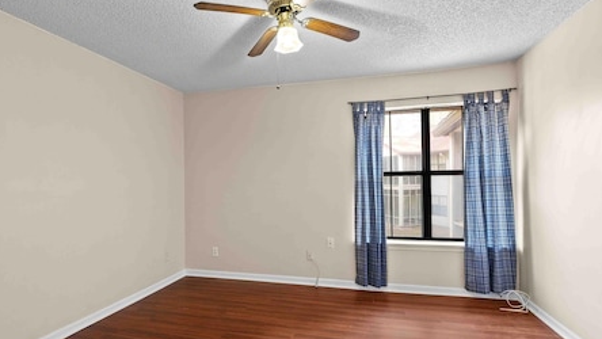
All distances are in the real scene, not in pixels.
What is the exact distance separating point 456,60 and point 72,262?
4.15 meters

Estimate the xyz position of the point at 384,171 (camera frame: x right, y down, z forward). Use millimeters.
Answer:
(999, 37, 4029)

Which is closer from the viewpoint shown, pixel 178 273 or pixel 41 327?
pixel 41 327

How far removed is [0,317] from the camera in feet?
6.63

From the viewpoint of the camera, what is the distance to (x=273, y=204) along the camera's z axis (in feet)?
13.4

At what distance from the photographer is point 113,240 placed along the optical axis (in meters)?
3.07

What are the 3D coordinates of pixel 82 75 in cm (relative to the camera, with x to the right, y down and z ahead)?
(-200, -85, 277)

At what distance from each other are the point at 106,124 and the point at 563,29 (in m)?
4.03

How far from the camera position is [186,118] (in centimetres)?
436

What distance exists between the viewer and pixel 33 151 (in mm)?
2317

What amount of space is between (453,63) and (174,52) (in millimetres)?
2830

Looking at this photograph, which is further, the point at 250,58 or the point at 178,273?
the point at 178,273

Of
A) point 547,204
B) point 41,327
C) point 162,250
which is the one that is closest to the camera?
point 41,327

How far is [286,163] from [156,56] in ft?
6.22

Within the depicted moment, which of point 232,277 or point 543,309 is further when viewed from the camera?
point 232,277

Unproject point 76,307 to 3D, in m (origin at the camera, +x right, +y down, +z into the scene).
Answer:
(-1.99, 1.22, 2.62)

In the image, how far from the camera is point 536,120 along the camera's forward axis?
3.25 m

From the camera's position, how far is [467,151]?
3.63 m

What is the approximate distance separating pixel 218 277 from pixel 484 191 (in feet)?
11.0

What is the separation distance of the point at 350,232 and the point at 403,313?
1078 mm

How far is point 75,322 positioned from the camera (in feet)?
8.50

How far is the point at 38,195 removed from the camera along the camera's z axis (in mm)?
2337

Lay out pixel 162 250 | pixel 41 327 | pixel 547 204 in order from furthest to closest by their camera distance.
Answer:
pixel 162 250 > pixel 547 204 > pixel 41 327
